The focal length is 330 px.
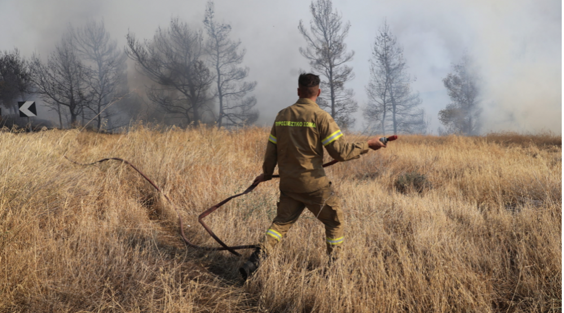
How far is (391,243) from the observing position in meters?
3.29

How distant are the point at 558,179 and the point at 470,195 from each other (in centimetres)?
116

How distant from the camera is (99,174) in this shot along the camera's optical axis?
5.36 m

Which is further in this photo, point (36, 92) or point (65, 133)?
point (36, 92)

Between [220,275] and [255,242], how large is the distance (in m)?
0.64

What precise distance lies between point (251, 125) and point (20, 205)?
926 cm

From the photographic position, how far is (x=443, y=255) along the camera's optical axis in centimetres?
292

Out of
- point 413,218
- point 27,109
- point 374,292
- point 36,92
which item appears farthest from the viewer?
point 36,92

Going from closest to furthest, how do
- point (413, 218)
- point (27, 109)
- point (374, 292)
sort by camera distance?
point (374, 292) < point (413, 218) < point (27, 109)

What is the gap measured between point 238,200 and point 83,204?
6.23 ft

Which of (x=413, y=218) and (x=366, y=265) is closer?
(x=366, y=265)

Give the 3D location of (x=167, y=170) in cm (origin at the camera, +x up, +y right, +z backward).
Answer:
(-23, -192, -558)

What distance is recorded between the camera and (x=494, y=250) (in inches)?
121

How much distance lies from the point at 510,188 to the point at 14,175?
6.72 metres

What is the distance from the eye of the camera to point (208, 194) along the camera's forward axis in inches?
189

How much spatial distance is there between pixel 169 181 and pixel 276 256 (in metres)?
3.18

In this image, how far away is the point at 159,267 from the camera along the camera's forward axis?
2.79 m

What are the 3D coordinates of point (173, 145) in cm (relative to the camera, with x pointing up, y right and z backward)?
(23, -224, -686)

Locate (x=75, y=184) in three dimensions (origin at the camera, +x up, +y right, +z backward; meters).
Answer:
(-0.38, -2.83, -4.54)

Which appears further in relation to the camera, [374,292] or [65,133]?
[65,133]

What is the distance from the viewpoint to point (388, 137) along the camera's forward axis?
8.11 feet

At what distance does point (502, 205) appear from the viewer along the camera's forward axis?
4539 millimetres

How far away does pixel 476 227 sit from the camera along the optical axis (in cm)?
369
